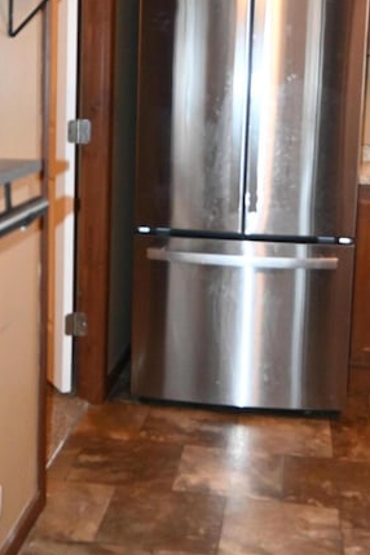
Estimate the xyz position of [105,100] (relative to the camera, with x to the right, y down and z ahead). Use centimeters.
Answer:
(-29, -65, 282)

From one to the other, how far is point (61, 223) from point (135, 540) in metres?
1.17

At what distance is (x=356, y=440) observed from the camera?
2921 mm

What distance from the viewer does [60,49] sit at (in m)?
2.74

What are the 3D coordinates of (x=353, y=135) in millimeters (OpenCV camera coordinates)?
(610, -515, 2797)

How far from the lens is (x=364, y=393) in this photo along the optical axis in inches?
130

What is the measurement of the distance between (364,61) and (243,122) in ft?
1.57

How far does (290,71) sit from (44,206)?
1.62 m

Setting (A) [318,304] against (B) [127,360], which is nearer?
(A) [318,304]

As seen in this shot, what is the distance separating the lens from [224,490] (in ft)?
8.33

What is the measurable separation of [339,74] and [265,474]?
1383mm

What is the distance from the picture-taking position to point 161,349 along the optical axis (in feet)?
10.1

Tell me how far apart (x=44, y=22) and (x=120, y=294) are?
156cm

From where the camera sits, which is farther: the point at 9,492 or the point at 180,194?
the point at 180,194

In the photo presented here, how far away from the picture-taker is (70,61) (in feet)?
9.04

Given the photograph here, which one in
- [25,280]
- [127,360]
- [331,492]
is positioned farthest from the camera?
[127,360]

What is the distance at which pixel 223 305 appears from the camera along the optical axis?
2.99 metres

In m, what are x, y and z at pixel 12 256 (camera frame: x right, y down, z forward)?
(-0.42, -0.05, 1.91)

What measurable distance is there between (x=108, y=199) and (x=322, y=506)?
1.29 metres

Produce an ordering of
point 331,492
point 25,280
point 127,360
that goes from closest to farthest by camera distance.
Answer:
point 25,280
point 331,492
point 127,360

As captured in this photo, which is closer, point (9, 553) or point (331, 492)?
point (9, 553)

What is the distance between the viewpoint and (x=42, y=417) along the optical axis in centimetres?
228

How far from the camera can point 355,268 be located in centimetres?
307
